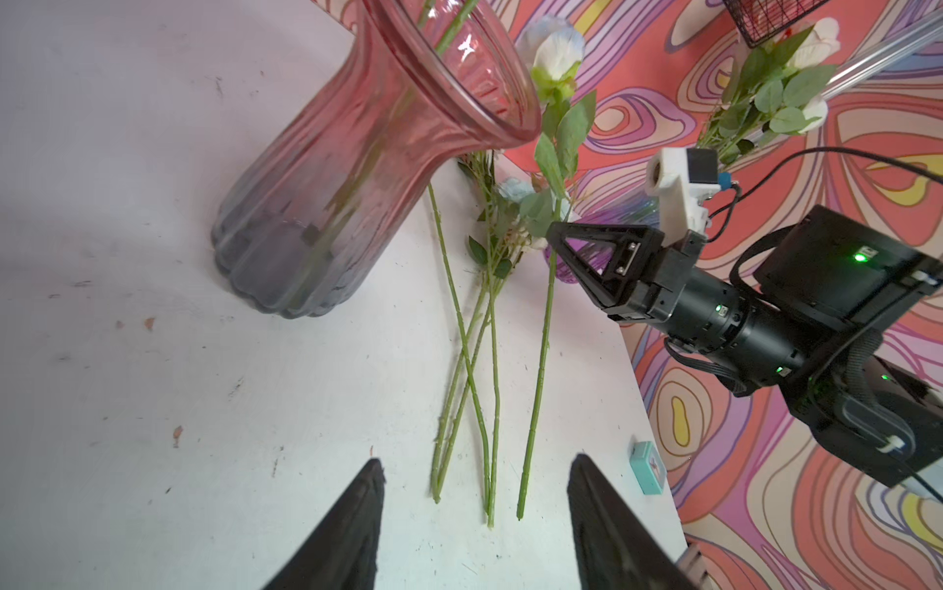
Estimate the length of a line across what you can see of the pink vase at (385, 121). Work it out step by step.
True size ~ 22.1 cm
Endpoints: (218, 266), (500, 23)
Size in pixels = sqrt((500 - 218)**2 + (266 - 23)**2) = 372 px
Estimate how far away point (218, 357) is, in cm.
21.2
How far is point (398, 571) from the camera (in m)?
0.24
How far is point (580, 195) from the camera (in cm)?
87.0
